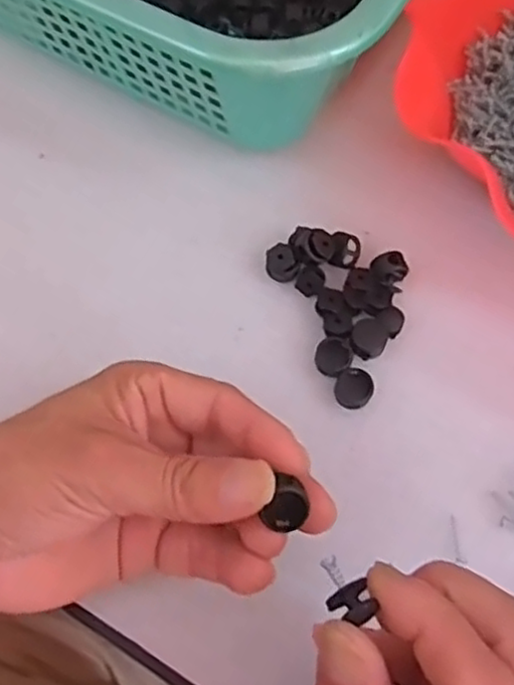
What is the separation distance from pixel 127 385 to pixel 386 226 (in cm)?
17.2

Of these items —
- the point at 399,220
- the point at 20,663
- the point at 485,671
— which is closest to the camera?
the point at 485,671

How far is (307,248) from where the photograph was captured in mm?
331

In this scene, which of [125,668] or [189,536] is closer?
[189,536]

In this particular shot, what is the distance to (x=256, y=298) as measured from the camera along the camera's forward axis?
34.1cm

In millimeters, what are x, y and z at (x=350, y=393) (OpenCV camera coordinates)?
(42, 22, 319)

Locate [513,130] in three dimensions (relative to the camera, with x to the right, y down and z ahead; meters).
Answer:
(0.130, -0.107, 0.349)

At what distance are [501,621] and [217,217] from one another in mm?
226

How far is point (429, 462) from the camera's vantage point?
314 mm

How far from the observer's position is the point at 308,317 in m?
0.34

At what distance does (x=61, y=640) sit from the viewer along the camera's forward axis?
42.5 centimetres

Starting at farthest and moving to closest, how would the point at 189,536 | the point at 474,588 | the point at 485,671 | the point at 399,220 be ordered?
the point at 399,220 > the point at 189,536 > the point at 474,588 > the point at 485,671

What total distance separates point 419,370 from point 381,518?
6.9 centimetres

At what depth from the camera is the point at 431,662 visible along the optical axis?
19.4 centimetres

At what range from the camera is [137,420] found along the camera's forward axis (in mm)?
260

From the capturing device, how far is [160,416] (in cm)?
26.4

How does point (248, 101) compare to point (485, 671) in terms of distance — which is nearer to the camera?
point (485, 671)

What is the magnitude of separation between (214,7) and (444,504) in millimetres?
291

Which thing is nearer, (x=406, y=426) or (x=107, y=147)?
(x=406, y=426)

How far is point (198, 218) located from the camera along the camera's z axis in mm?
358

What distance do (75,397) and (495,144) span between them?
0.775 feet

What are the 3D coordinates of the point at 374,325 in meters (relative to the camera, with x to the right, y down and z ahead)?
(0.054, -0.008, 0.327)

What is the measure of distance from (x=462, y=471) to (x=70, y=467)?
0.17m
